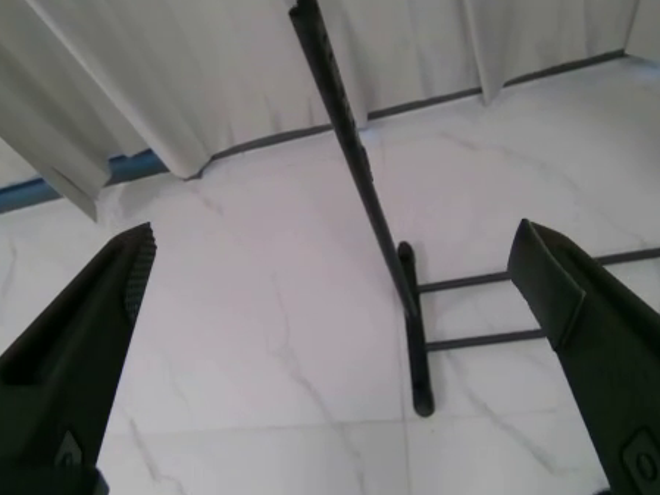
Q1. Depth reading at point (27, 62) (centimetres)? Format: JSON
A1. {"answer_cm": 128.2}

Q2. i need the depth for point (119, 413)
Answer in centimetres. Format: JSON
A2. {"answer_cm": 112.6}

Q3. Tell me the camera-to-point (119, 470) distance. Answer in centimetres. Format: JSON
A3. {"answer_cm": 104.2}

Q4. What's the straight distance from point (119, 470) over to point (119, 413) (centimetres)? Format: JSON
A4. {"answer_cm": 13.7}

